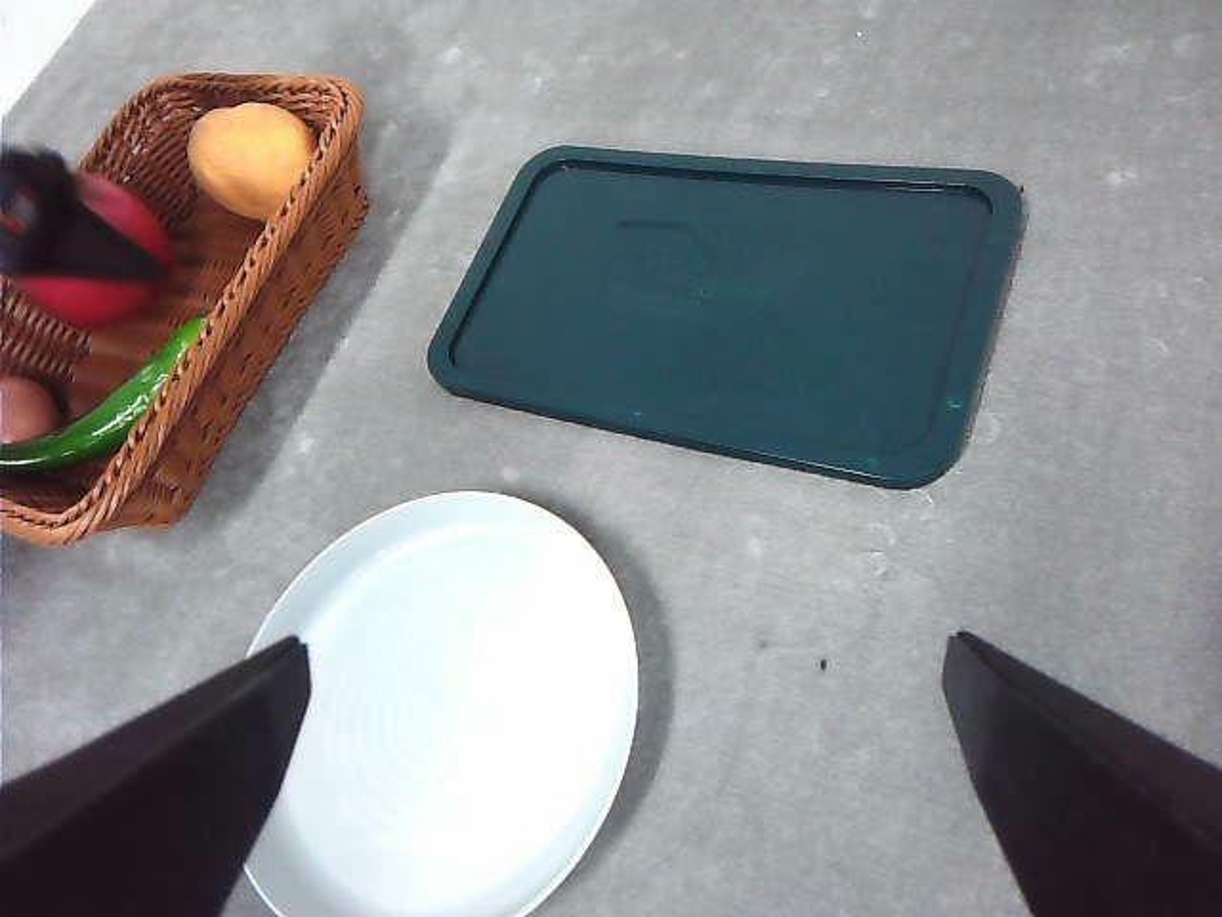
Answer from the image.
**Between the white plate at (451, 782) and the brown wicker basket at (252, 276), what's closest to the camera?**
The white plate

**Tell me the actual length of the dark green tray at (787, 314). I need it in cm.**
26.3 centimeters

